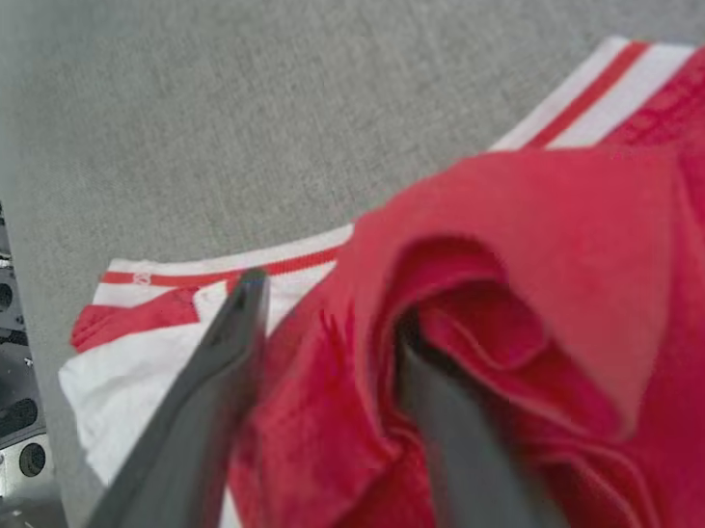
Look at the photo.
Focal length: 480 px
(1) Estimate depth: the spot at [246, 141]. Tell me briefly.
Solution: 139 millimeters.
(2) Estimate the true distance between the spot at [246, 141] and the spot at [488, 58]. Tell me briefly.
Solution: ~71 millimeters
(3) I want to know how far the spot at [95, 365] is from the camera. Tell me briefly.
Solution: Depth: 128 millimeters.
(4) Please determine how far apart the spot at [144, 323] and the spot at [161, 298] are. Tell me briefly.
Solution: About 8 millimeters apart.
(5) Find the depth of the spot at [488, 58]. Tell me briefly.
Solution: 123 millimeters.
(6) From the camera, how far is the spot at [298, 26]? Tell me briefly.
Solution: Roughly 138 millimeters from the viewpoint.
